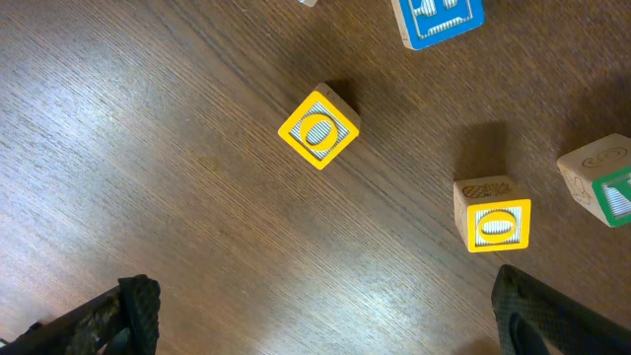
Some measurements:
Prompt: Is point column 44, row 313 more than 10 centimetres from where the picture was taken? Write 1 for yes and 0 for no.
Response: 1

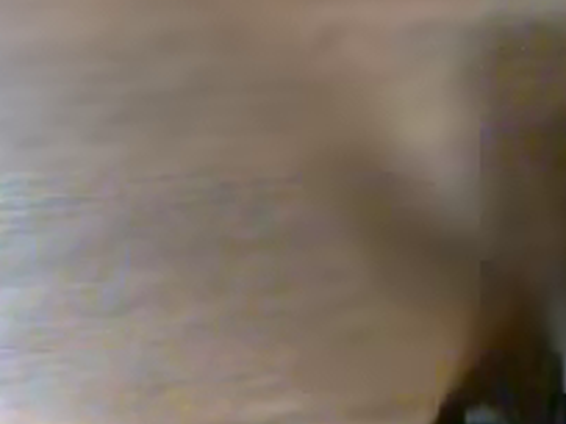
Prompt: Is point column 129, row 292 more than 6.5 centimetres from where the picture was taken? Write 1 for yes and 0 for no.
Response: 1

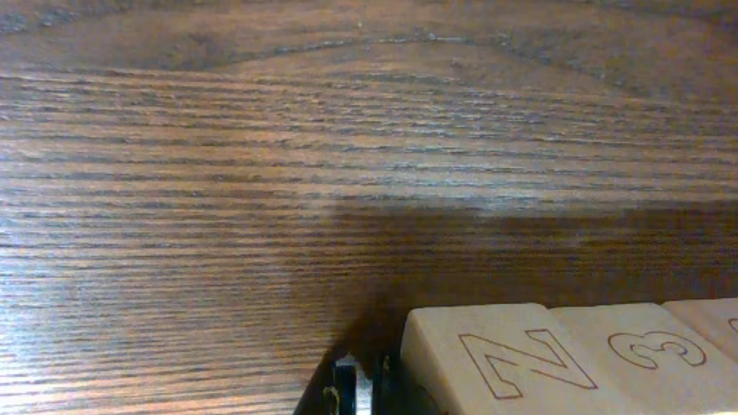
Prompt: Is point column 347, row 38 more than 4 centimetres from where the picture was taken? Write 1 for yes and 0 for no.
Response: 1

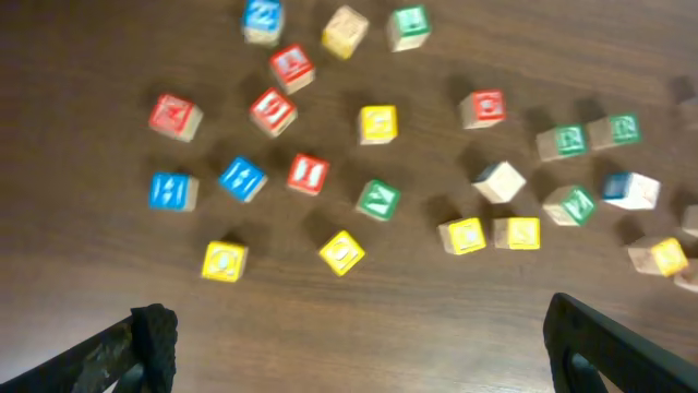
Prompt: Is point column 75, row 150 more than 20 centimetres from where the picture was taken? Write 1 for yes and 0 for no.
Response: 1

